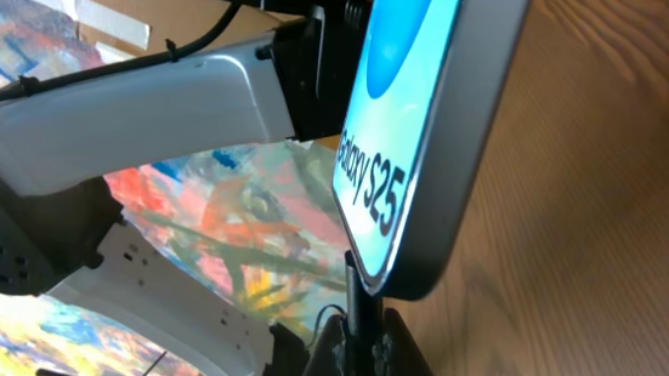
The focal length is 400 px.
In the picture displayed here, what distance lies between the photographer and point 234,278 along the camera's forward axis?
1245mm

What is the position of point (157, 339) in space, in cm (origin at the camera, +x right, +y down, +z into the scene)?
(-14.9, 12.7, 33.3)

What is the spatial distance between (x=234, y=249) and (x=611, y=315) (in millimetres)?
1035

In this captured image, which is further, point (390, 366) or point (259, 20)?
point (259, 20)

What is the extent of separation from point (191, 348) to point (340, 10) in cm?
30.1

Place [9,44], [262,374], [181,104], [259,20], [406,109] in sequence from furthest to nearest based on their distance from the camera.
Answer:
[9,44] > [259,20] > [262,374] > [181,104] > [406,109]

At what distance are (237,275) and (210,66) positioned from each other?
110.1 cm

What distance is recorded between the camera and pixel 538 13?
456mm

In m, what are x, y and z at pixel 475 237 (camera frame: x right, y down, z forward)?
(0.150, 0.052, 0.411)

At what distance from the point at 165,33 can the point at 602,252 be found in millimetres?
790

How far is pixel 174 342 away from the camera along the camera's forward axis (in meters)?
0.339

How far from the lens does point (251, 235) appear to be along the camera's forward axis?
1125mm

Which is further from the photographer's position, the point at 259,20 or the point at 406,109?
the point at 259,20

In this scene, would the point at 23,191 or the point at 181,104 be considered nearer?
the point at 181,104

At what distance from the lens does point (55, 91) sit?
228 mm

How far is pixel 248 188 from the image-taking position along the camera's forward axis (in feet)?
3.337

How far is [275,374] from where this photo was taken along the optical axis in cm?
38.8

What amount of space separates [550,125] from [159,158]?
0.340m

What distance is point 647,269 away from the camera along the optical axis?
0.240 meters

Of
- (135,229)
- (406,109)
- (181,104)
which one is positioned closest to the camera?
(406,109)

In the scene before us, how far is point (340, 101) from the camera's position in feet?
0.725

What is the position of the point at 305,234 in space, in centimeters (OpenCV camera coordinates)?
(-8.0, 13.2, 111.2)

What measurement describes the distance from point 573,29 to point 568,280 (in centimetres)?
26.0
